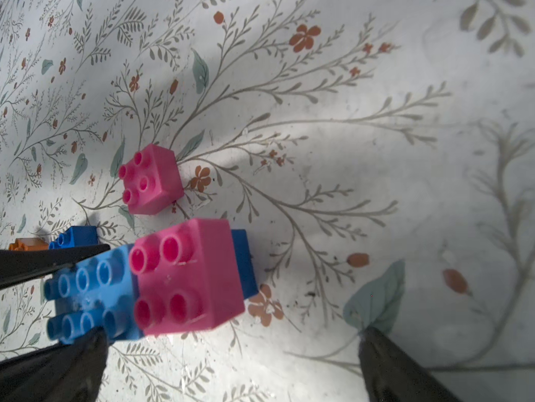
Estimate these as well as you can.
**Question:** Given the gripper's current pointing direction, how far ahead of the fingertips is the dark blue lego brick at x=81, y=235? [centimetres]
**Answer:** 10.4cm

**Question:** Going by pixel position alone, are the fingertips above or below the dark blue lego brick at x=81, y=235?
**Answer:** below

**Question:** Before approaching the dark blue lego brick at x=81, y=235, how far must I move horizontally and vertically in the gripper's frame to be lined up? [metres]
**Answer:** left: 0.125m and down: 0.030m

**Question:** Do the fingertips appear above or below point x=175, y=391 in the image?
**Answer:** above

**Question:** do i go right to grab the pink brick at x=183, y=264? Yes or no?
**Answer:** no

